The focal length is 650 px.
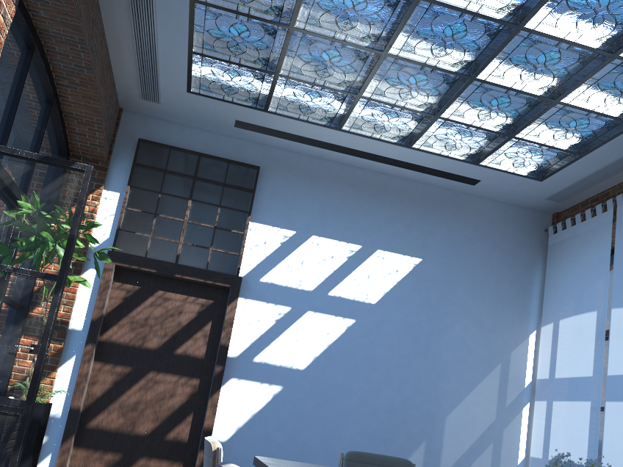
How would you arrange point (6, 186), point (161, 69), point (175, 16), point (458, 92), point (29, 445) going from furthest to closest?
point (161, 69)
point (458, 92)
point (175, 16)
point (29, 445)
point (6, 186)

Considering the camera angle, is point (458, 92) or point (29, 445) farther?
point (458, 92)

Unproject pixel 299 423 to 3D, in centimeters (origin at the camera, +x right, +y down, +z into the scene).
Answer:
(-13, 201, 678)

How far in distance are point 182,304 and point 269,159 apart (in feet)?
6.21

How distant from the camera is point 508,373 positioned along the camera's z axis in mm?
7381

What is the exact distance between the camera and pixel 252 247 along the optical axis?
23.5ft

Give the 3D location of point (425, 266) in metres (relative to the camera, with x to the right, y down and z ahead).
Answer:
(1.32, 0.38, 7.50)

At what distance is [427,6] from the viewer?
4670 mm

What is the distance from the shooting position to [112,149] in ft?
23.2

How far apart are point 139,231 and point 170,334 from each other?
3.69ft

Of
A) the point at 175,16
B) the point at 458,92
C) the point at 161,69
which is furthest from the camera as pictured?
the point at 161,69

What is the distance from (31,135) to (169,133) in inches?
68.3

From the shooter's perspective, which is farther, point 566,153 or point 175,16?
point 566,153

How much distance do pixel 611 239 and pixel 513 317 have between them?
55.1 inches

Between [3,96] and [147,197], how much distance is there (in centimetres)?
223

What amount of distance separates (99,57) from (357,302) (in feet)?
11.7

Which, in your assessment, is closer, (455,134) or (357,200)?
(455,134)

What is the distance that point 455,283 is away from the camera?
752cm

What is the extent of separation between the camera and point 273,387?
682 cm

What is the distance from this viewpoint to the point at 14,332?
4.03 m

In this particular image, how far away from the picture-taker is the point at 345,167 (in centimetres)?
760

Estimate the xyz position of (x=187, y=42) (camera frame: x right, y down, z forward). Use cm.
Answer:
(-105, -162, 567)

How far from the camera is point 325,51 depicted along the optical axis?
5.45 metres
